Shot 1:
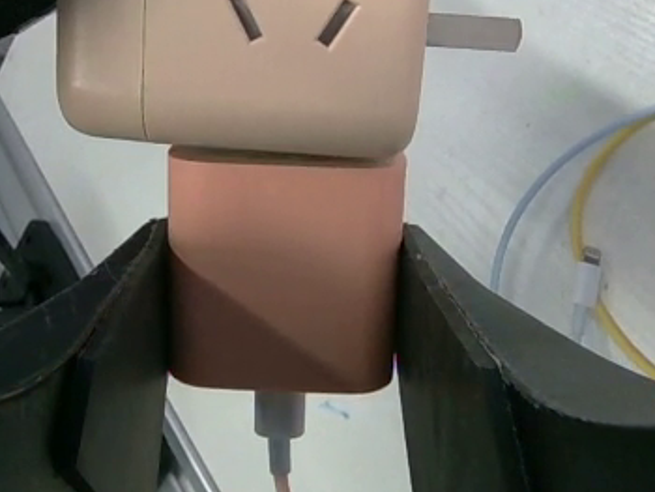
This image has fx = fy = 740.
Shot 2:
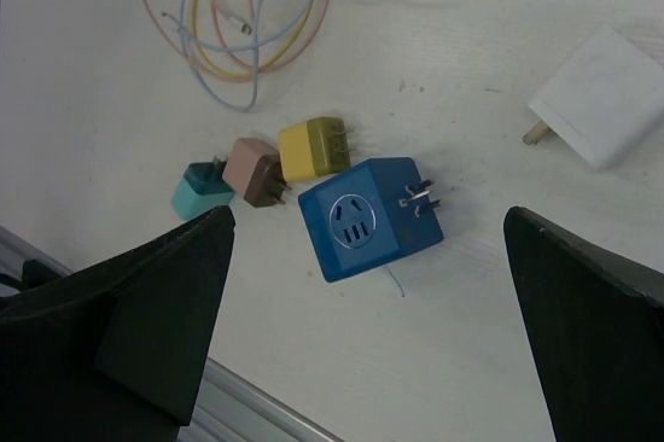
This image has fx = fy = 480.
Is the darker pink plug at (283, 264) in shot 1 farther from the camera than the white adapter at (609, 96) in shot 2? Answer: No.
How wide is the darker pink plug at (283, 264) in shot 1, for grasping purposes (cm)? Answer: 3.8
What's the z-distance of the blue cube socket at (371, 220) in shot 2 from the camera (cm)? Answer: 27.1
